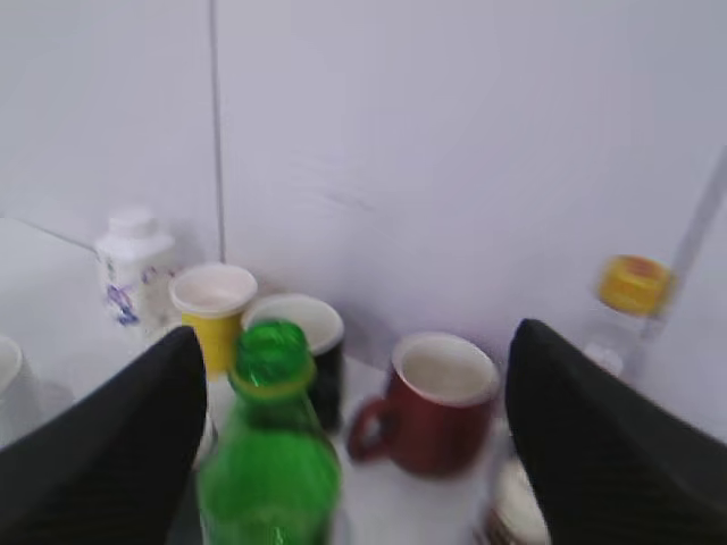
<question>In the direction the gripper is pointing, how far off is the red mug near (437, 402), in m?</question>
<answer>0.207m</answer>
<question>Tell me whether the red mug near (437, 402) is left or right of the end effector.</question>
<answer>right</answer>
